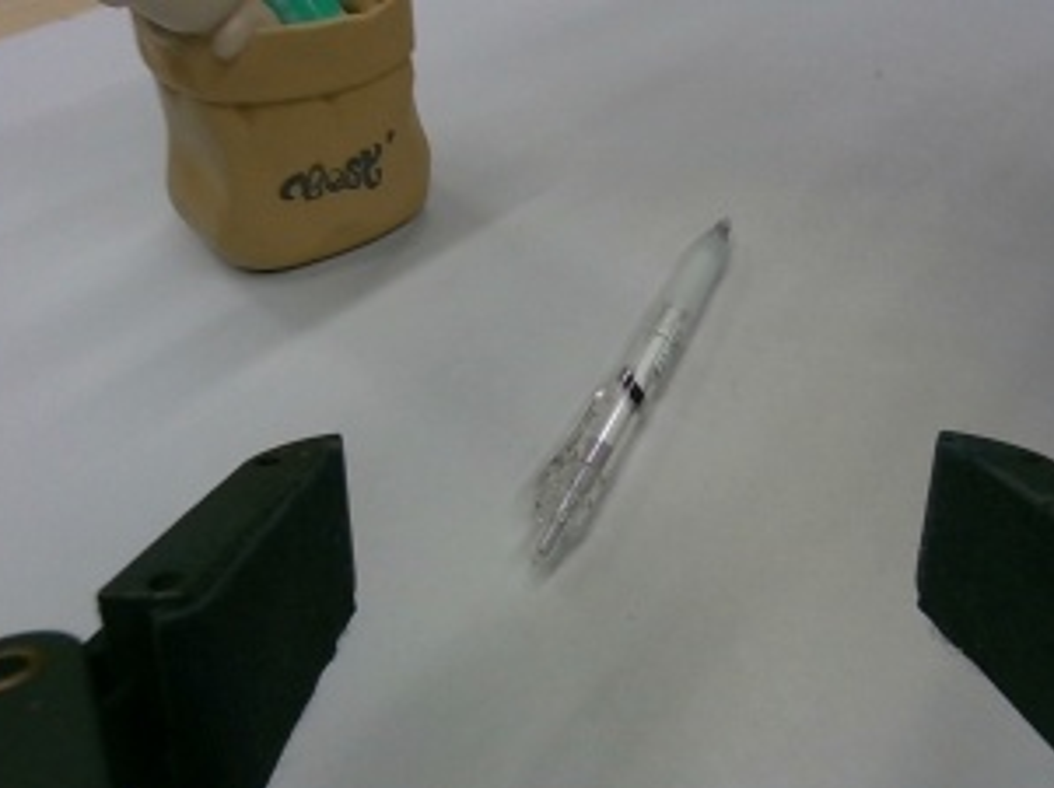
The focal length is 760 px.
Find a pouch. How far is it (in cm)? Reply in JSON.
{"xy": [295, 141], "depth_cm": 21.5}
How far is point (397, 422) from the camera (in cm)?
21.6
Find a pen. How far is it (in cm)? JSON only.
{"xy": [579, 467], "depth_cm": 20.4}
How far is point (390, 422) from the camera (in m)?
0.22
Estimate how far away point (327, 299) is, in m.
0.24
